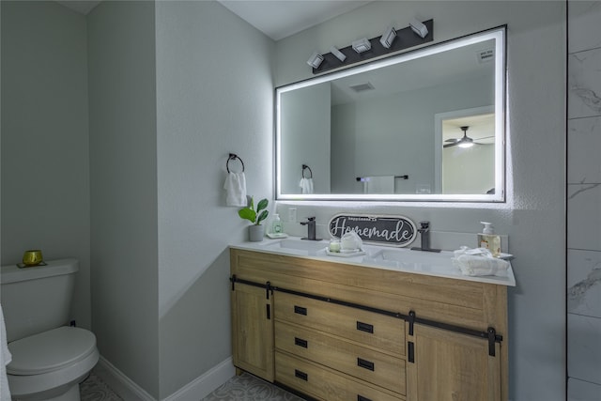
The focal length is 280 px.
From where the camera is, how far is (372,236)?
183 cm

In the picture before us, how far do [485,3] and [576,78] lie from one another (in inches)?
23.5

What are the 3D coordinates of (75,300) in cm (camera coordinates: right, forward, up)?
(-158, 196, -71)

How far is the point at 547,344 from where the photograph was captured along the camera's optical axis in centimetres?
134

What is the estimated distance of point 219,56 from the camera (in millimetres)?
1841

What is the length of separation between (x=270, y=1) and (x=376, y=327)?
2.07 meters

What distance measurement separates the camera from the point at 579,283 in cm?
128

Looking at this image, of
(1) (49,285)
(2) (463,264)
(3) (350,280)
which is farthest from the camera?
(1) (49,285)

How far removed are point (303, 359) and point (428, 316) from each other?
76 cm

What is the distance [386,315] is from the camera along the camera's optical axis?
1307 millimetres

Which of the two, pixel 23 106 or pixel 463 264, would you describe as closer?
pixel 463 264

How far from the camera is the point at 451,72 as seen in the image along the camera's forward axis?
1.63 metres

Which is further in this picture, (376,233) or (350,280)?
(376,233)

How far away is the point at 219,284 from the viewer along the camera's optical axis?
1849mm

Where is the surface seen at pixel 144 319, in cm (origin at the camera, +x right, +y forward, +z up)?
(-89, 159, -68)

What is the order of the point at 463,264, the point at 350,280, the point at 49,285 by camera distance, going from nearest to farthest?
the point at 463,264, the point at 350,280, the point at 49,285

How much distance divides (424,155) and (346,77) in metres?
0.79

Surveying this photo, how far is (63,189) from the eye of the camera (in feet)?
6.28

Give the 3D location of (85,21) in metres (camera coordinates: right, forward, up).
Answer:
(-1.56, 2.02, 1.30)

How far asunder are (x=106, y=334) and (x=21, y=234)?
836mm

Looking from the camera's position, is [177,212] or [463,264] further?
[177,212]

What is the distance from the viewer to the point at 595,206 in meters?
1.25

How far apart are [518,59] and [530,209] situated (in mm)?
761
